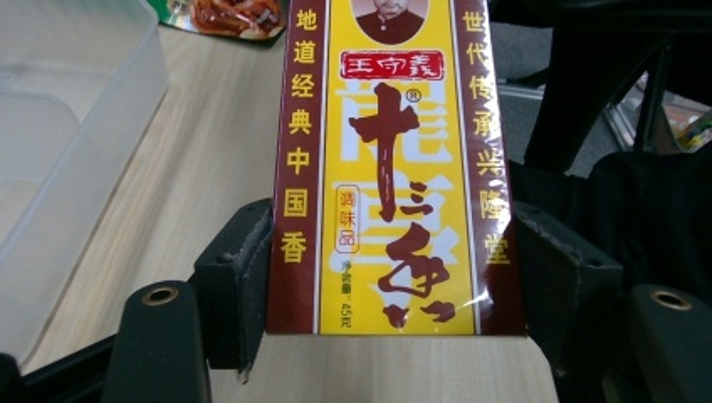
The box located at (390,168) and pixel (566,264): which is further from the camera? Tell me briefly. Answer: Farther: the box located at (390,168)
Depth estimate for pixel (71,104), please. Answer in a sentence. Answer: It's 24.3 cm away.
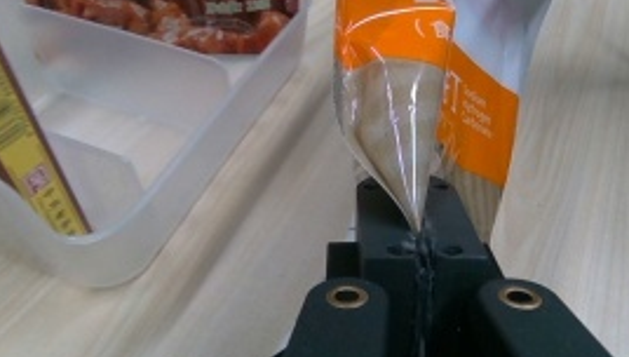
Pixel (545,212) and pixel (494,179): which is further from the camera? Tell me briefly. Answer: Farther: pixel (545,212)
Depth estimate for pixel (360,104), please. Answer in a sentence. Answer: It's 9.7 cm away.
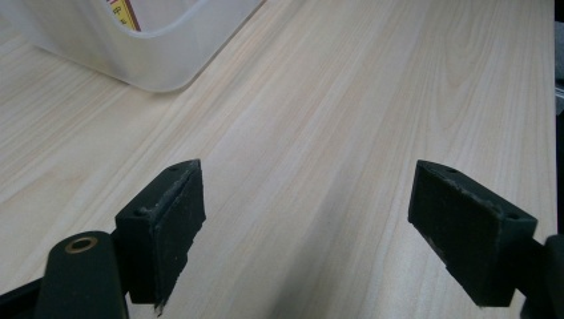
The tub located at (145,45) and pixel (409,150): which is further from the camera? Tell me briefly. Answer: Farther: pixel (409,150)
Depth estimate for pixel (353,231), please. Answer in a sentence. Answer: It's 14.8 cm away.
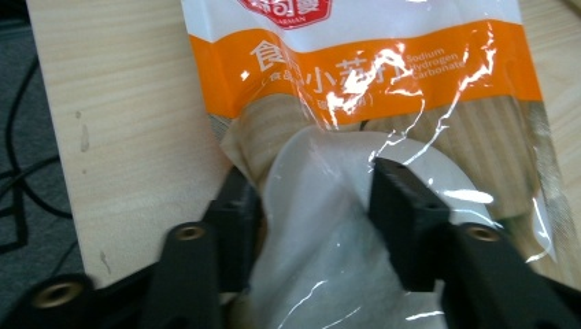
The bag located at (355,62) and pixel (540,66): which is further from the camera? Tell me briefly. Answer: Farther: pixel (540,66)
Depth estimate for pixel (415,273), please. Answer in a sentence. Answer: It's 7.6 cm away.
